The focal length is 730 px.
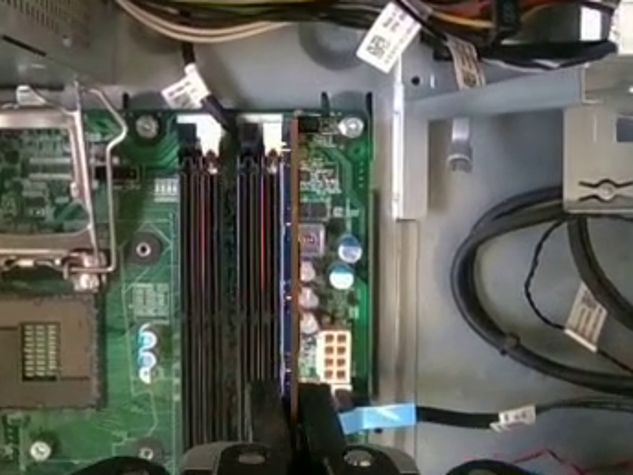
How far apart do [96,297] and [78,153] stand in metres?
0.056

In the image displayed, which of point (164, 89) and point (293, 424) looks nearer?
point (293, 424)

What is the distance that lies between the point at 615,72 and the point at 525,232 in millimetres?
160

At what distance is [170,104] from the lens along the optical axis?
25.6 centimetres

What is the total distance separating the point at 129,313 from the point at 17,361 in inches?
1.71

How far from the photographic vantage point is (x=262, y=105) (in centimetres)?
26.1

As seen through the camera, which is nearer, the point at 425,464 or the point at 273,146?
the point at 273,146

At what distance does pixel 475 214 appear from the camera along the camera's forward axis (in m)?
0.281

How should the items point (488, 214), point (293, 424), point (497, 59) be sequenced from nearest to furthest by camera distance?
point (293, 424)
point (497, 59)
point (488, 214)

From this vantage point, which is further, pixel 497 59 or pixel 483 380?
pixel 483 380

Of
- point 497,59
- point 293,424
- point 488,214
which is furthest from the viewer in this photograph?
point 488,214

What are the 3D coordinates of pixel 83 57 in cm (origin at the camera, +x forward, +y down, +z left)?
(20.6, -5.3, 6.9)

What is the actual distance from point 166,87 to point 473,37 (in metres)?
0.107

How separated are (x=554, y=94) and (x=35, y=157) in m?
0.180

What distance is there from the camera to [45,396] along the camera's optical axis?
255 mm

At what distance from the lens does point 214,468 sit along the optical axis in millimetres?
116

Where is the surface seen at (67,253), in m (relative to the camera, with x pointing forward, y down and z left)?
(0.246, 0.005, 0.087)

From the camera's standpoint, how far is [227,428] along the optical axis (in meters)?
0.262

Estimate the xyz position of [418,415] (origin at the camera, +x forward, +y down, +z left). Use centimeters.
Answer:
(26.1, 6.1, -3.4)

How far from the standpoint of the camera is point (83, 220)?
0.250 m

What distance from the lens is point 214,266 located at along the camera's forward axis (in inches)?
9.98

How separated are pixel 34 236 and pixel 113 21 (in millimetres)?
80

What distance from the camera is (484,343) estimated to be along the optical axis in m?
0.287
